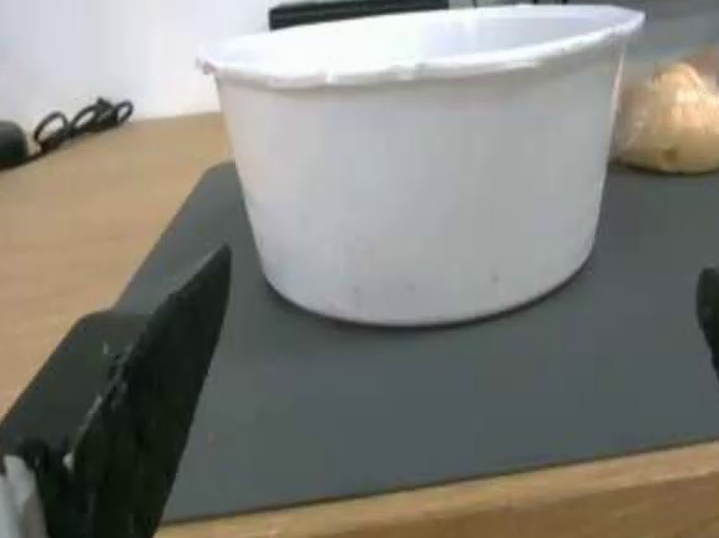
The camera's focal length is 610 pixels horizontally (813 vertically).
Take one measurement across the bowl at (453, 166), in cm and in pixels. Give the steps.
Actual size ≈ 17.5 cm
Opposite edges: (241, 186), (607, 152)
Size in the image = sqrt((607 - 241)^2 + (186 - 152)^2) = 368 px
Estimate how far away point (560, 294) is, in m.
0.298
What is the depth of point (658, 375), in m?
0.241
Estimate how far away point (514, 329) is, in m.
0.276
